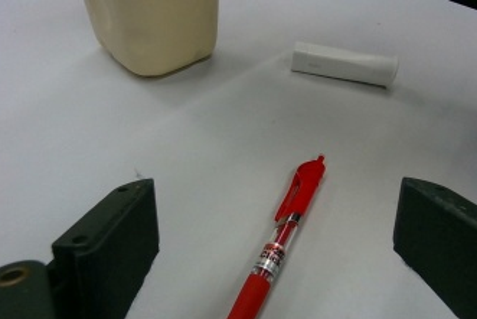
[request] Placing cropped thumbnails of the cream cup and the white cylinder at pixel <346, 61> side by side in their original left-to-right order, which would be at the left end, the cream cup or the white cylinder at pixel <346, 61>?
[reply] the cream cup
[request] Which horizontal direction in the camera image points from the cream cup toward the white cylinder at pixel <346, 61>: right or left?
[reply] right
